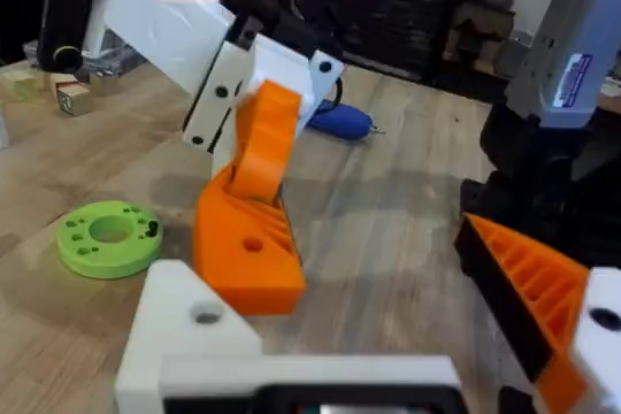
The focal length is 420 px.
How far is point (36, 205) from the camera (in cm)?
40.9
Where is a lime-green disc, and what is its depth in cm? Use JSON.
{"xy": [109, 231], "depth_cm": 38.9}
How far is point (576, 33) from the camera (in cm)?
33.6
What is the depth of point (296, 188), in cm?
50.5
